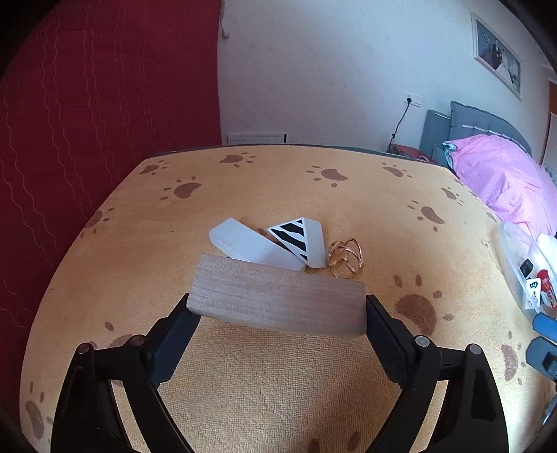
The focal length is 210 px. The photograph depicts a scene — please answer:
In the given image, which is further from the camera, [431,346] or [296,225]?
[296,225]

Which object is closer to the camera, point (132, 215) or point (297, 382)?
point (297, 382)

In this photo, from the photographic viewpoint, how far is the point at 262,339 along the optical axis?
136 millimetres

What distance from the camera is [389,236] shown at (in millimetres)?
218

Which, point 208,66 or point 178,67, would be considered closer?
point 178,67

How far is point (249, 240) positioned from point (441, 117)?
1806mm

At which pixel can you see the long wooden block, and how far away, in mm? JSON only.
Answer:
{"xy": [277, 300], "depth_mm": 97}

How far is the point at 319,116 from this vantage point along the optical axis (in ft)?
4.198

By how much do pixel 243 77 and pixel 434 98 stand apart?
1461 mm

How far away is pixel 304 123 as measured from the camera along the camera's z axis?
1315 millimetres

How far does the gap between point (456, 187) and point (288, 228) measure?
445 mm

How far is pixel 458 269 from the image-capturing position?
18.2 cm

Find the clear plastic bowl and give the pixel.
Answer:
(512, 265)

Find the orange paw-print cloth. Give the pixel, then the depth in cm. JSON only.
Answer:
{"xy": [279, 383], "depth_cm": 11.3}

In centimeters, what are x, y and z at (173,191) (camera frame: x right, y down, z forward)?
(-15.1, -6.5, 27.7)

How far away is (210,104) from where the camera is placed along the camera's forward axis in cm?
96.7

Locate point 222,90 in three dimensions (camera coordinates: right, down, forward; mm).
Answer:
(-368, -960, 1133)

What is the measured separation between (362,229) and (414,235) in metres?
0.070

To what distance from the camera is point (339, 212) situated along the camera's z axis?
24.6 centimetres

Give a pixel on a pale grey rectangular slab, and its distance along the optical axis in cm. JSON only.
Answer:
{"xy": [244, 244], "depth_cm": 18.3}

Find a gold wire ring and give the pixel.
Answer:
[345,258]

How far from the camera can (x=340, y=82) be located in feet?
3.667
